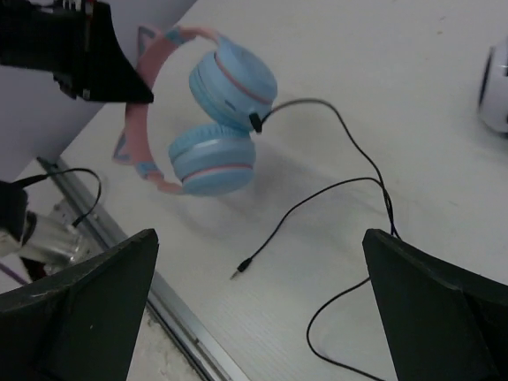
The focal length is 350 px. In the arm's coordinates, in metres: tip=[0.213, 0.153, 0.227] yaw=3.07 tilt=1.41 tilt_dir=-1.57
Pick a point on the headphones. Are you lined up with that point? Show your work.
Headphones: pixel (233, 85)
Going straight down, the gripper lands at: (367, 323)
Error right in the picture ≈ -0.050 m
Error up in the picture ≈ 0.167 m
Picture right, in the arm's axes = (cos(yaw), sin(yaw)) = (cos(3.07), sin(3.07)) = (-0.997, 0.072)
Picture up, in the arm's axes = (-sin(yaw), cos(yaw)) = (-0.072, -0.997)
Move = error right × picture right + error up × picture up = -0.050 × (-0.997, 0.072) + 0.167 × (-0.072, -0.997) = (0.038, -0.170) m
New position = tip + move = (0.213, 0.153) + (0.038, -0.170) = (0.251, -0.017) m
Distance to move = √(0.038² + (-0.170)²) = 0.174 m
Lined up (within 0.02 m)? 0.174 ≥ 0.02, so no
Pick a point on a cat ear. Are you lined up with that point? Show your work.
Cat ear: pixel (148, 33)
Going straight down, the gripper lands at: (367, 323)
Error right in the picture ≈ -0.163 m
Error up in the picture ≈ 0.298 m
Picture right, in the arm's axes = (cos(yaw), sin(yaw)) = (cos(3.07), sin(3.07)) = (-0.997, 0.072)
Picture up, in the arm's axes = (-sin(yaw), cos(yaw)) = (-0.072, -0.997)
Move = error right × picture right + error up × picture up = -0.163 × (-0.997, 0.072) + 0.298 × (-0.072, -0.997) = (0.141, -0.309) m
New position = tip + move = (0.213, 0.153) + (0.141, -0.309) = (0.354, -0.156) m
Distance to move = √(0.141² + (-0.309)²) = 0.340 m
Lined up (within 0.02 m)? 0.340 ≥ 0.02, so no
